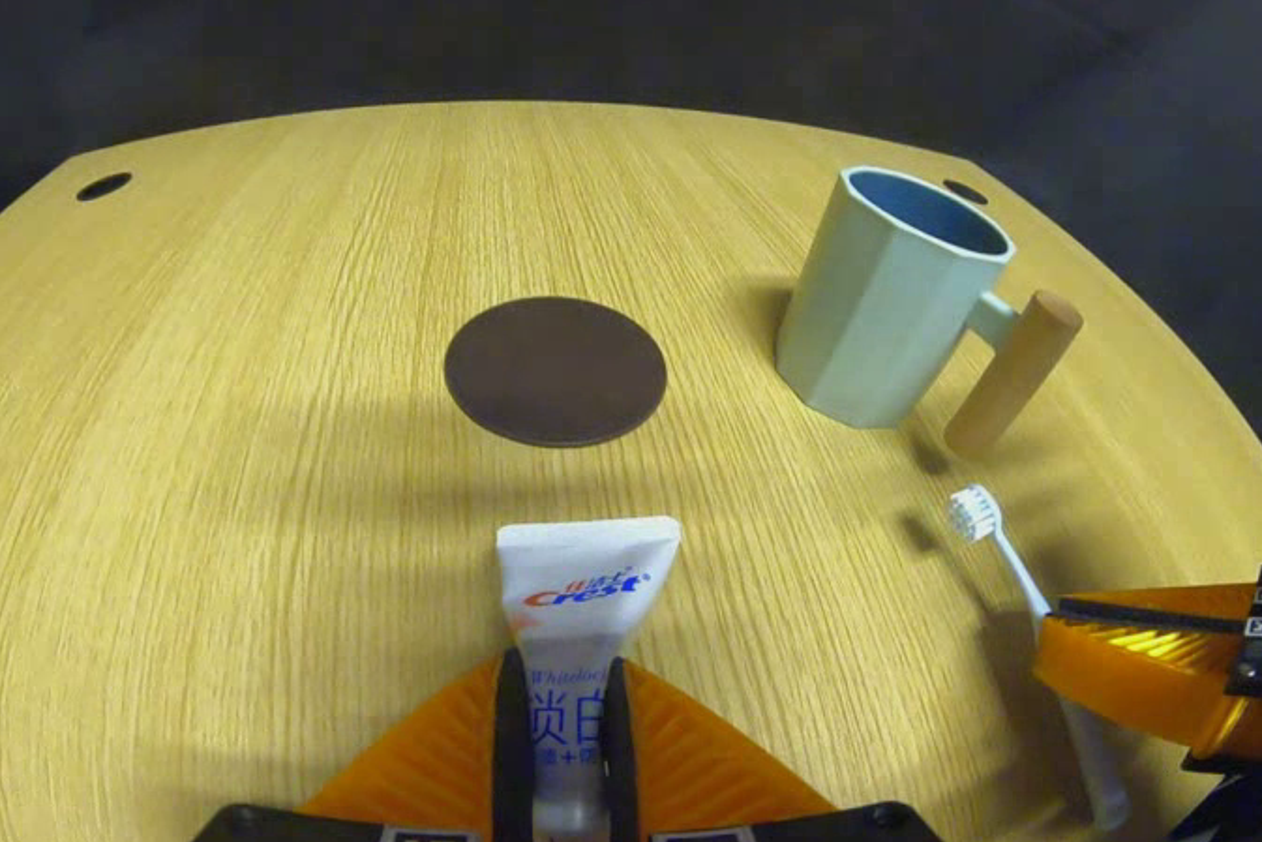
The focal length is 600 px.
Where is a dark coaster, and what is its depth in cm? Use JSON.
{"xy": [550, 360], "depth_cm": 27.6}
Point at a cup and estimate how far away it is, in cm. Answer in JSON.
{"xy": [908, 257], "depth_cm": 19.8}
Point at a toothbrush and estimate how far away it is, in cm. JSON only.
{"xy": [976, 516], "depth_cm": 19.2}
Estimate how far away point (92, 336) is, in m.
0.261
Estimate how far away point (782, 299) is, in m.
0.338
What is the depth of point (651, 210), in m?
0.397
